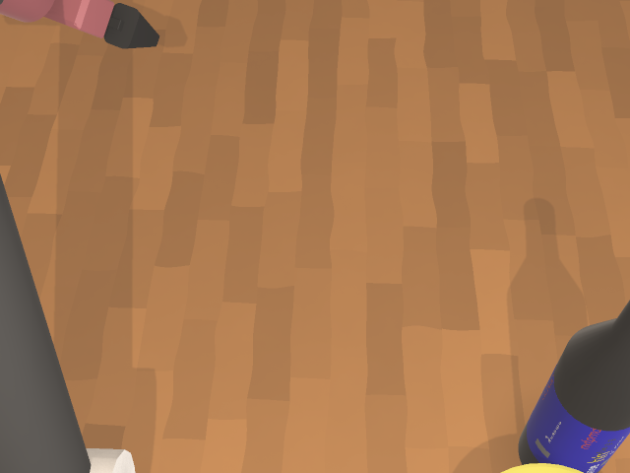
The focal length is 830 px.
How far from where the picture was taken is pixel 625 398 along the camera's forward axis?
614 millimetres

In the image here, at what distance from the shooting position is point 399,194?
0.977 metres

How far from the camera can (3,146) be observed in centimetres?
102.5

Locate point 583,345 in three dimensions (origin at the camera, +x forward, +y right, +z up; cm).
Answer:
(63.0, 20.3, -8.2)

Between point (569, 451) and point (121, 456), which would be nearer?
point (121, 456)

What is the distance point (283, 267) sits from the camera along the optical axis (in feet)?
3.018

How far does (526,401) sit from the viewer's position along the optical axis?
0.827 meters

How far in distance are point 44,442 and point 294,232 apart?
1.558 feet

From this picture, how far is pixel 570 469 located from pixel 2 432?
47.5cm

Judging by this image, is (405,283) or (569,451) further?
(405,283)

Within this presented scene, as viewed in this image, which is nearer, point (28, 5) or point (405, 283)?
point (28, 5)

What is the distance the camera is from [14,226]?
0.439 metres

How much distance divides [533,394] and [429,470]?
0.133 m

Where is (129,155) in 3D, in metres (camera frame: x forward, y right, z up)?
(1.015, -0.226, 0.099)

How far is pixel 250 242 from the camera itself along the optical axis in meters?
0.939

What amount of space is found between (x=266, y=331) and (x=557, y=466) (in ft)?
1.045

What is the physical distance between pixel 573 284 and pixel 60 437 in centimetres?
58.6

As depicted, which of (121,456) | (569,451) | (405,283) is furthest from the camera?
(405,283)

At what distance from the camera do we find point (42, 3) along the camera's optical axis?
0.625 m

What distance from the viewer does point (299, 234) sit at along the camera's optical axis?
0.946 meters

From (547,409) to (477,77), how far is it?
0.527 metres

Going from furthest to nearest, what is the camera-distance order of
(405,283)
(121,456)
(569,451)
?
(405,283), (569,451), (121,456)

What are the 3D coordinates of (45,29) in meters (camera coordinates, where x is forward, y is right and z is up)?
(1.148, -0.371, 0.286)
